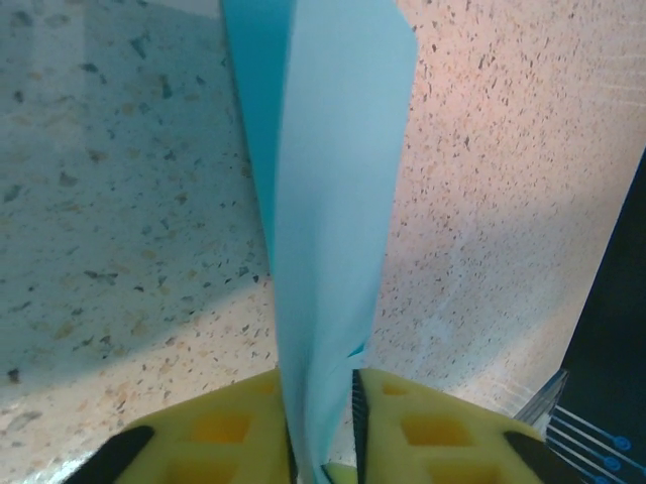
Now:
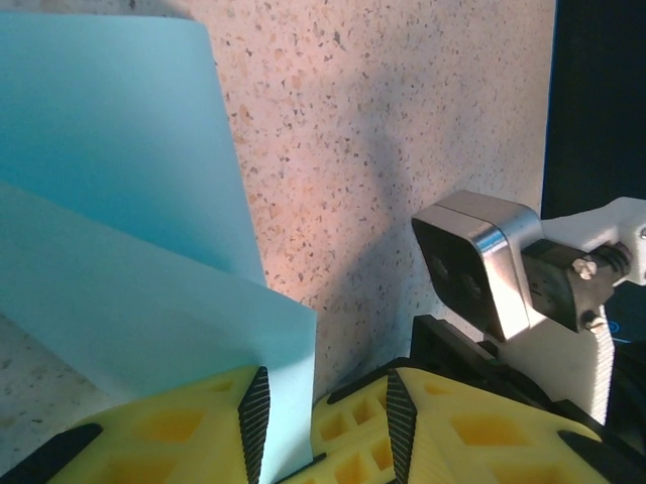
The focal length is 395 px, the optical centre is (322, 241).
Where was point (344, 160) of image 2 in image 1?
[441, 232]
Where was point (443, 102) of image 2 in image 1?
[527, 199]
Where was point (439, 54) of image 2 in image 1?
[536, 161]
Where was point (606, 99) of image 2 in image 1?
out of view
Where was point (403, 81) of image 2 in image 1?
[502, 178]
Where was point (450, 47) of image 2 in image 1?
[547, 156]
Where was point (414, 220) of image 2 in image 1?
moved
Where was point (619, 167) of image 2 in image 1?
out of view
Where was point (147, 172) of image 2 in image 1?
[331, 220]
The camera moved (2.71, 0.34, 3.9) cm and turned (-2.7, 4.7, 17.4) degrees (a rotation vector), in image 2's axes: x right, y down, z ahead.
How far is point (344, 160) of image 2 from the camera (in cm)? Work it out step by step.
Match in image 1: (441, 232)
Lens distortion: small
With the camera's turn undone = (441, 232) rotated by (2.7, -4.7, -17.4) degrees = (397, 184)
Disparity in x = 397 − 344 = 53 px
Pixels from centre = 397 − 322 = 75 px
Depth = (focal length × move right − pixels from centre × move ahead) ÷ disparity = (395 × 2.71 − 75 × 3.9) ÷ 53 = (1070.45 − 292.5) ÷ 53 = 777.95 ÷ 53 = 14.7 cm
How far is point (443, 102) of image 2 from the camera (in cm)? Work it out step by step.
Match in image 1: (527, 199)
Lens distortion: small
With the camera's turn undone = (527, 199) rotated by (2.7, -4.7, -17.4) degrees = (466, 129)
Disparity in y = 129 − 102 = 27 px
Pixels from centre = 129 − 241 = -112 px
Depth = (focal length × move down − pixels from centre × move ahead) ÷ disparity = (395 × 0.34 − (-112) × 3.9) ÷ 27 = (134.3 − (-436.8)) ÷ 27 = 571.1 ÷ 27 = 21.2 cm
